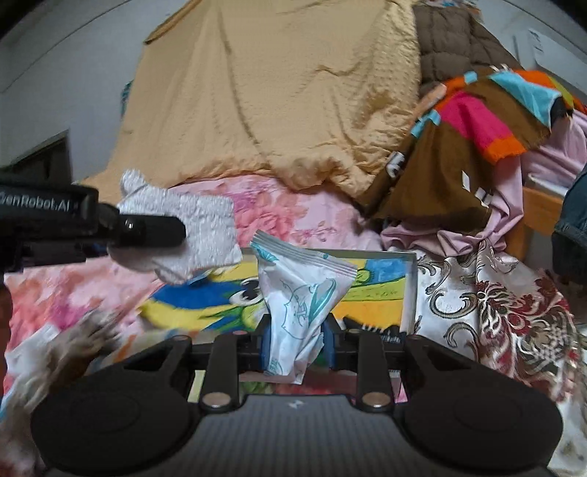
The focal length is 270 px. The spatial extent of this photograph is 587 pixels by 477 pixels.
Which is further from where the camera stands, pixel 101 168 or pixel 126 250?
pixel 101 168

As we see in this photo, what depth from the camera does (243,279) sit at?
1.553ft

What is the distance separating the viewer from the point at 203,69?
2.570 feet

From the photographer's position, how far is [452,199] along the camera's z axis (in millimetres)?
336

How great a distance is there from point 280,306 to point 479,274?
0.829ft

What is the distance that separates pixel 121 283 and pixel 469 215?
23.61 inches

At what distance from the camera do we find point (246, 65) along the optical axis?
78.9 centimetres

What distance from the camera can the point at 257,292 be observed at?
1.389 feet

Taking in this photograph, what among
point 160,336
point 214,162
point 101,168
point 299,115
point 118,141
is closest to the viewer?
point 160,336

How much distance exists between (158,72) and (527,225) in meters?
1.344

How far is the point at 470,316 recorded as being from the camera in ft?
0.767

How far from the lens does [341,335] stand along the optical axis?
107 millimetres

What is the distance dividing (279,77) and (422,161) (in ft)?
2.172

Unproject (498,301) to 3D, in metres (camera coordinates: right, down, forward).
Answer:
(0.197, 0.045, 0.211)

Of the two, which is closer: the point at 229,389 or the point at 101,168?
the point at 229,389

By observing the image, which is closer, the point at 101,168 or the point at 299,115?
the point at 299,115

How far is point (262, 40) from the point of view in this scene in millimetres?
788

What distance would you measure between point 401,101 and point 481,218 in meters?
0.382

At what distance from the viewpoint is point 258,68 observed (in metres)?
0.792

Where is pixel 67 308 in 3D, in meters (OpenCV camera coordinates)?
(-0.389, 0.090, 0.333)

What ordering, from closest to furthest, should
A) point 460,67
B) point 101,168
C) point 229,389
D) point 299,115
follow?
point 229,389 < point 460,67 < point 299,115 < point 101,168

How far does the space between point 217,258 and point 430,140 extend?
41.9 centimetres

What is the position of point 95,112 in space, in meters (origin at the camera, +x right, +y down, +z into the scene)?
(-1.108, -0.785, 1.032)
